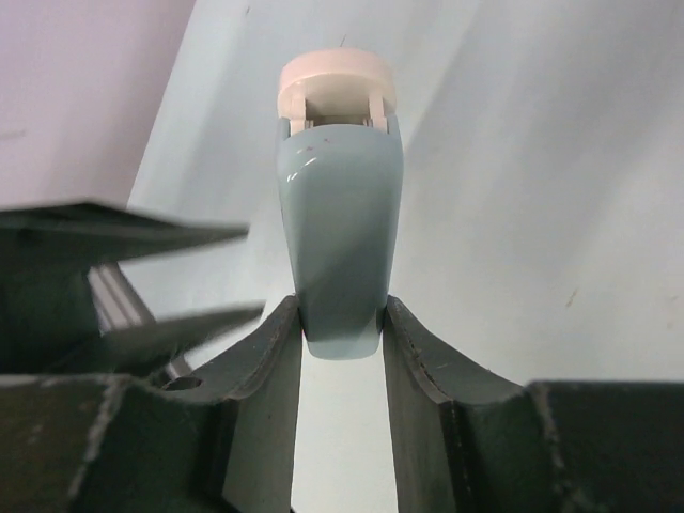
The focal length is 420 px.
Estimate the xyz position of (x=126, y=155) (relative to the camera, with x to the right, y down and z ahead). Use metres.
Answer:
(-0.273, -0.129, 0.514)

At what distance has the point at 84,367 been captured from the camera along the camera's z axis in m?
0.154

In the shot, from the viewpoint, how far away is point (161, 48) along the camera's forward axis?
1.554 ft

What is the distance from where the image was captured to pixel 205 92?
17.28 inches

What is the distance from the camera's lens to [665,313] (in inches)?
7.25

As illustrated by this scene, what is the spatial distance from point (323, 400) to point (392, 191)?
23.2cm

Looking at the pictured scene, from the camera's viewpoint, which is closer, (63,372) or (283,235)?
(63,372)

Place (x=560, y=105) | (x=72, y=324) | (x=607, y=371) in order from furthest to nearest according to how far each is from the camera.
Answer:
(x=560, y=105)
(x=607, y=371)
(x=72, y=324)

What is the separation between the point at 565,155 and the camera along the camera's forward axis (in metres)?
0.216

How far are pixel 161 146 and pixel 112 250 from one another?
0.380 meters

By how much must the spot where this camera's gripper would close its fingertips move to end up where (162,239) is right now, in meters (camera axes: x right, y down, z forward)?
(-0.072, -0.025, 0.015)

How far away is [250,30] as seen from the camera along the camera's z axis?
40.1cm

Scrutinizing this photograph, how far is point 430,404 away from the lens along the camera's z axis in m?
0.061

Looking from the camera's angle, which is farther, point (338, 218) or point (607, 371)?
point (607, 371)

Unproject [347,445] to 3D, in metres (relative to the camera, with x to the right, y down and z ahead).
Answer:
(0.001, 0.127, 0.285)

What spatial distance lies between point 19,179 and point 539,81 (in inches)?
20.64

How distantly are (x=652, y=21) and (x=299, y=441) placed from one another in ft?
1.082

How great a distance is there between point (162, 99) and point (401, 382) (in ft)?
1.712

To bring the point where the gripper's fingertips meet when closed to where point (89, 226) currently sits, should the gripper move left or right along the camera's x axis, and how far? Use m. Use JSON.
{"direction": "left", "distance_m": 0.093}

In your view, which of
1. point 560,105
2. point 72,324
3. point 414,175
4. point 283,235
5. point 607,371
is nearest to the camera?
point 72,324

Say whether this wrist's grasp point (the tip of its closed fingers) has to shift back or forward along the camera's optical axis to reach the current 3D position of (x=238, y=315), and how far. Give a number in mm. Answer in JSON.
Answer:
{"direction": "forward", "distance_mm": 37}

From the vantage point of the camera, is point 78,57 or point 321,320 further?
point 78,57

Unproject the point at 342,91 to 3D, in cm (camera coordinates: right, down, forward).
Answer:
(-0.1, -4.3, 10.7)

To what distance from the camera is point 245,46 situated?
1.323ft

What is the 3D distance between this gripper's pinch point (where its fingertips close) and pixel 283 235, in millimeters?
200

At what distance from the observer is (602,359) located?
197mm

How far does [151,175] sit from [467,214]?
1.322 ft
